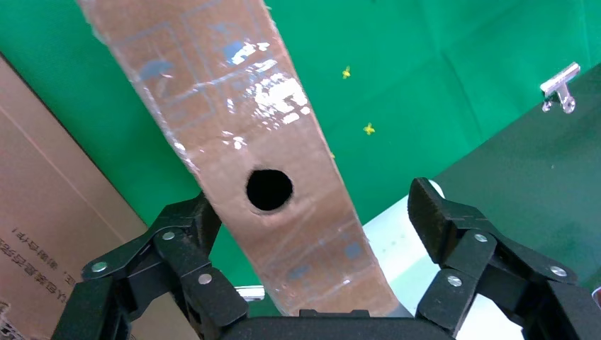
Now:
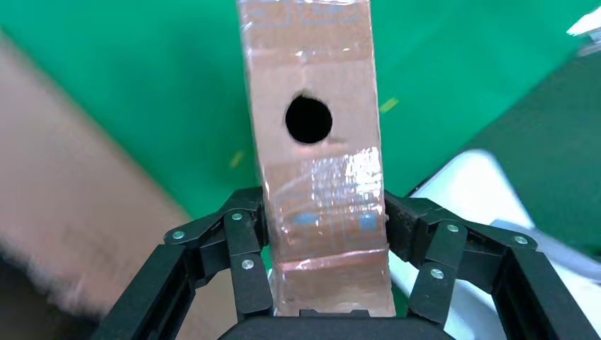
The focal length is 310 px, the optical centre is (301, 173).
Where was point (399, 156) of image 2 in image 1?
[405, 161]
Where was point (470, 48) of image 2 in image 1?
[495, 62]
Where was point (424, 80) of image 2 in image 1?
[445, 86]
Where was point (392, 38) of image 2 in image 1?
[424, 35]
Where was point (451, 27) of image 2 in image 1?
[482, 36]
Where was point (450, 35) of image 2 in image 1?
[479, 44]
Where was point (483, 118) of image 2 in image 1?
[490, 136]
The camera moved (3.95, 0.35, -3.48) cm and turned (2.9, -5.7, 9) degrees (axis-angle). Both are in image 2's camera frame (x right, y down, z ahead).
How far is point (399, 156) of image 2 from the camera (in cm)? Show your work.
In image 1: (405, 161)
Lens distortion: small
Corrected for the turn = (405, 161) rotated by (-2.9, 5.7, -9) degrees = (438, 157)
Shift in x = 438 − 399 = 39 px
Pixels from centre = 438 − 301 = 137 px
Depth = (focal length × move right − pixels from centre × move ahead) / shift = (310 × 3.95 − 137 × (-3.48)) / 39 = (1224.5 − (-476.76)) / 39 = 1701.26 / 39 = 43.6 cm
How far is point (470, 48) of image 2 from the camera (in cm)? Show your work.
In image 1: (495, 62)
Lens distortion: small
Corrected for the turn = (495, 62) rotated by (-2.9, 5.7, -9) degrees = (516, 40)
Shift in x = 516 − 470 = 46 px
Pixels from centre = 516 − 301 = 215 px
Depth = (focal length × move right − pixels from centre × move ahead) / shift = (310 × 3.95 − 215 × (-3.48)) / 46 = (1224.5 − (-748.2)) / 46 = 1972.7 / 46 = 42.9 cm
